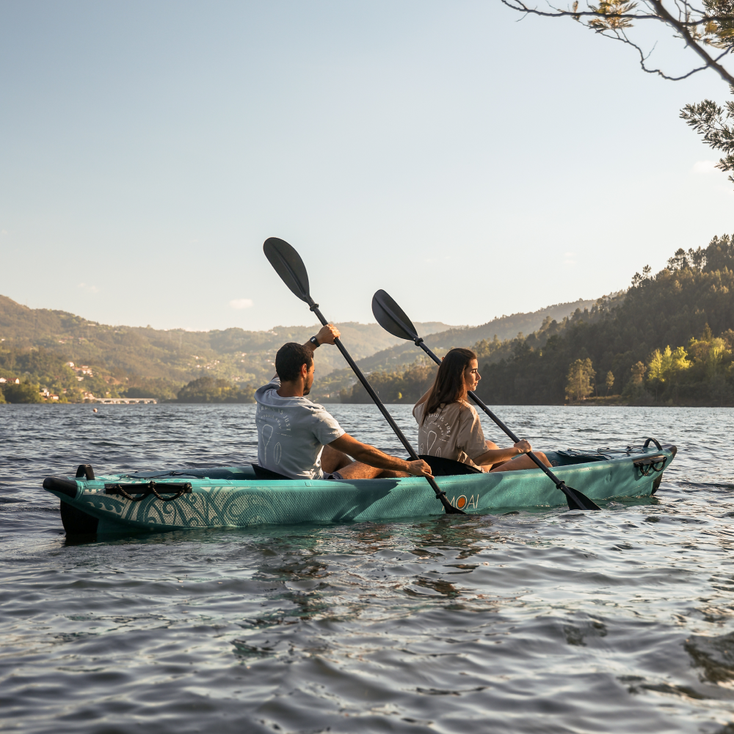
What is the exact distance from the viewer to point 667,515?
7.19 meters

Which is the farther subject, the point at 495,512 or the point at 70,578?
the point at 495,512

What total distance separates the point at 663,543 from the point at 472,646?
126 inches

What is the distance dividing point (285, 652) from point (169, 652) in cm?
54

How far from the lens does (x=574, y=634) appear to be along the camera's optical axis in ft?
11.0

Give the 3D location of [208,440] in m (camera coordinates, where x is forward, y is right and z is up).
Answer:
(20.08, -4.88, -2.24)

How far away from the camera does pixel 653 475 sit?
342 inches

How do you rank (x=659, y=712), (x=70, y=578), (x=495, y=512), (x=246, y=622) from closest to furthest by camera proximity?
(x=659, y=712), (x=246, y=622), (x=70, y=578), (x=495, y=512)

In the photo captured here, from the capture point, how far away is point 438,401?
639 centimetres

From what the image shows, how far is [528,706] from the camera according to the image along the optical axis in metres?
2.60

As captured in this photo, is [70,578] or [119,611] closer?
[119,611]

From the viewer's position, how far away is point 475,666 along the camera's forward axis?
2.97m

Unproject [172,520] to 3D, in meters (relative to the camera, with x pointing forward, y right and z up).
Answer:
(5.55, -1.65, -1.30)

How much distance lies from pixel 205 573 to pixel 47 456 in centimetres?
1097

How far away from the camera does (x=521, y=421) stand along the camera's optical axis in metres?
38.5

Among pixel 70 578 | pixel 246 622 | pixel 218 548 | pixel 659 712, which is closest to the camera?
pixel 659 712

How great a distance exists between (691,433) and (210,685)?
83.9ft

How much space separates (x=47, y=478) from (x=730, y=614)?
4.63 metres

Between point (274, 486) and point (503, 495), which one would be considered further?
point (503, 495)

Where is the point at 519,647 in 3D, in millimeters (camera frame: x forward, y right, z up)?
(3201, 745, -1374)

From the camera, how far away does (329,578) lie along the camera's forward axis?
4.35 m

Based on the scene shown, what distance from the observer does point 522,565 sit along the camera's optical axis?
4828 millimetres

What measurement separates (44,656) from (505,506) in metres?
5.04
